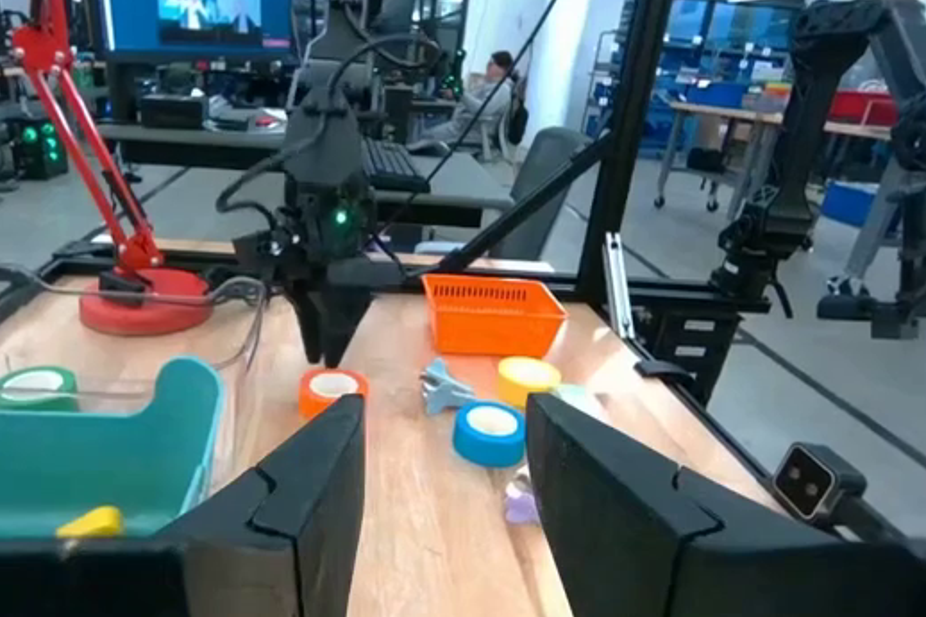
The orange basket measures 14.8 centimeters across.
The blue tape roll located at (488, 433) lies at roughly 47.1 centimeters from the camera.
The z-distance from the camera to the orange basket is 63.4 centimeters.
